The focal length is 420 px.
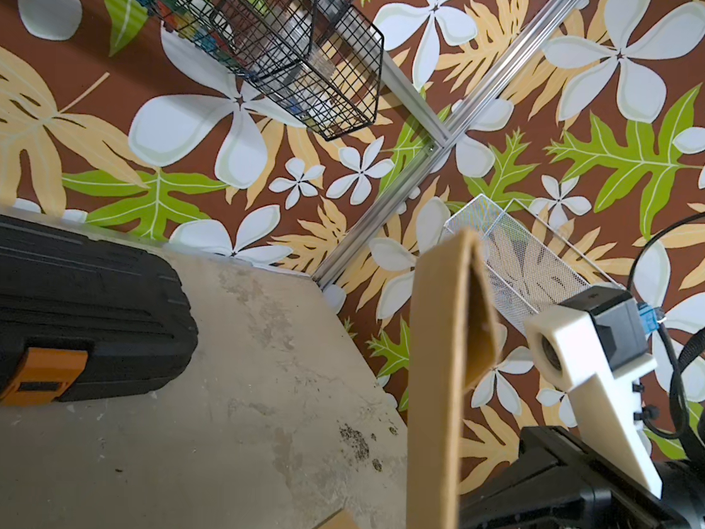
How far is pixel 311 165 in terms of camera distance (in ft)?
2.39

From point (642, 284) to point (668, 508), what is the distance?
531 mm

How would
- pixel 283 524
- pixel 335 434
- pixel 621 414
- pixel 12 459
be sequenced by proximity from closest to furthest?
pixel 621 414 < pixel 12 459 < pixel 283 524 < pixel 335 434

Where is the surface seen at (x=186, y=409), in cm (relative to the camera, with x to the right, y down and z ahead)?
(-15.9, 13.7, 46.2)

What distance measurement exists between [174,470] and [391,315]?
19.87 inches

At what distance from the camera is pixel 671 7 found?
625mm

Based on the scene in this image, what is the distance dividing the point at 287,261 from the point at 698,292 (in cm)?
70.2

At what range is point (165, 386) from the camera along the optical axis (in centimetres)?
46.6

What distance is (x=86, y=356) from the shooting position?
36.6cm

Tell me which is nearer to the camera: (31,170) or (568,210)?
(31,170)

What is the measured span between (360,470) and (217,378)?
0.702 ft

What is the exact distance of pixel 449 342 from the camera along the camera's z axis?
0.241 feet

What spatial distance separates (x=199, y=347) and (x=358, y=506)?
0.843ft

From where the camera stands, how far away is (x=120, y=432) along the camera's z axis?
1.327 feet

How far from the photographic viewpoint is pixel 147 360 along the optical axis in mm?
403

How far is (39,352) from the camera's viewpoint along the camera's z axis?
0.34 meters

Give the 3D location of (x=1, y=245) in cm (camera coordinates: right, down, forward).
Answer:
(-25.8, -1.2, 38.2)

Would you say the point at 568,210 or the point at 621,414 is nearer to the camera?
the point at 621,414

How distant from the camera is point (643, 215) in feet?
1.95

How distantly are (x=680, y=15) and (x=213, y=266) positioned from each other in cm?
83.4

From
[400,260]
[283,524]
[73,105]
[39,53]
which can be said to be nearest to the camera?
[283,524]

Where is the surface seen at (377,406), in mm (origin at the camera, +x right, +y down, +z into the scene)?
(47, 220, 698)

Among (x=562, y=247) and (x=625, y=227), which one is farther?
(x=562, y=247)
